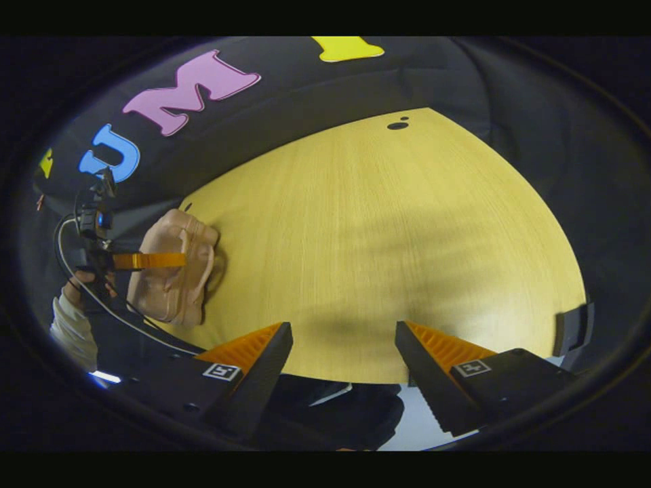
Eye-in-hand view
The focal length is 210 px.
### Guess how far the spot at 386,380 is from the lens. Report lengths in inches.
6.5

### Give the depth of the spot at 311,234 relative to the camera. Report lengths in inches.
12.7

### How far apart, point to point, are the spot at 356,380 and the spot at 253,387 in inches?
6.8

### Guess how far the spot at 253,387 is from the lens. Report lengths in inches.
2.4

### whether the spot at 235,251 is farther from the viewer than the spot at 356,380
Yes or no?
Yes

